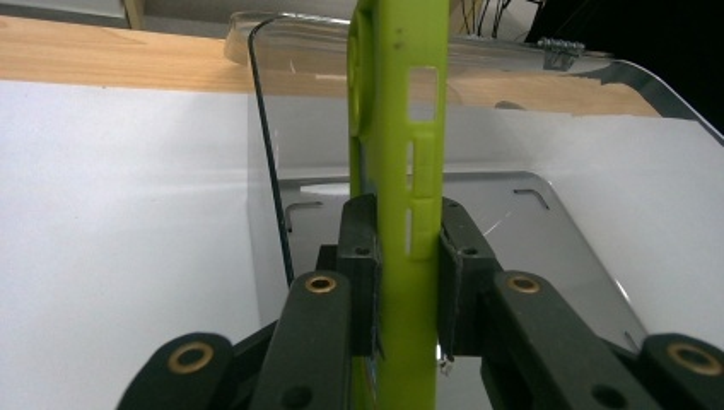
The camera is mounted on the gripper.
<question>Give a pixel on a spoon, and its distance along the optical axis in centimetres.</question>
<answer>This photo doesn't show any spoon.</answer>
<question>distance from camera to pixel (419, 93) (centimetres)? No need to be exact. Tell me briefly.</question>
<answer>About 8 centimetres.</answer>
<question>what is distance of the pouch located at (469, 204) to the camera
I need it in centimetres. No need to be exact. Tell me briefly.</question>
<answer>I don't see the pouch anywhere in the frame.</answer>
